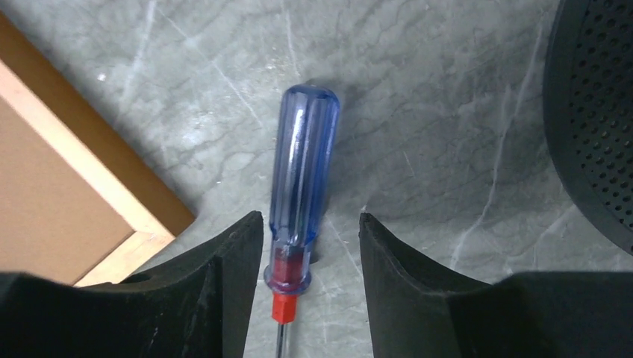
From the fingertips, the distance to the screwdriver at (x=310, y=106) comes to 5 centimetres.
